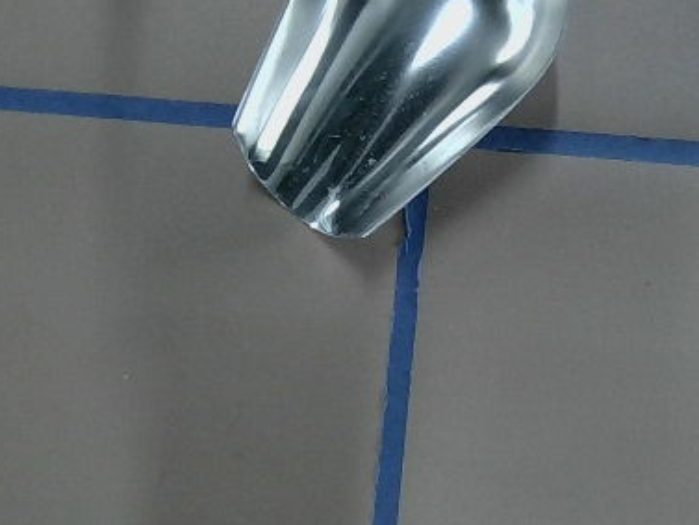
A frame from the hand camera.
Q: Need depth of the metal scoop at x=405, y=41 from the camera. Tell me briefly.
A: The camera sees the metal scoop at x=405, y=41 at a depth of 32.6 centimetres.
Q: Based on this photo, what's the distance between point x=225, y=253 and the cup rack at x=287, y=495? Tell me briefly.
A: I can't tell, because I don't see any cup rack.
